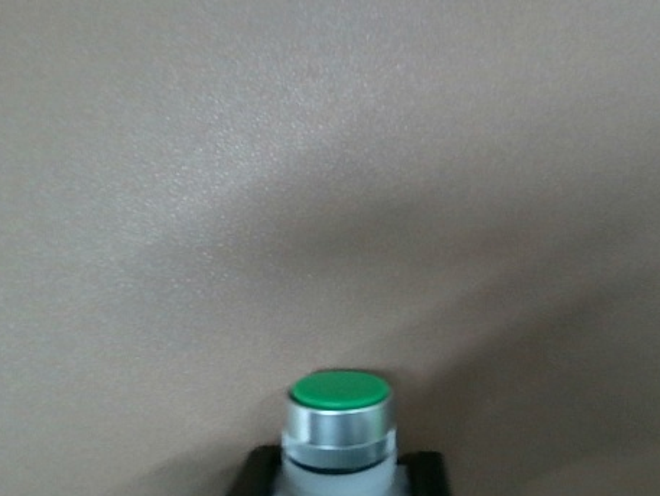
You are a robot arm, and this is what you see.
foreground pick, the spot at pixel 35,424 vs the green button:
green button
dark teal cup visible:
No.
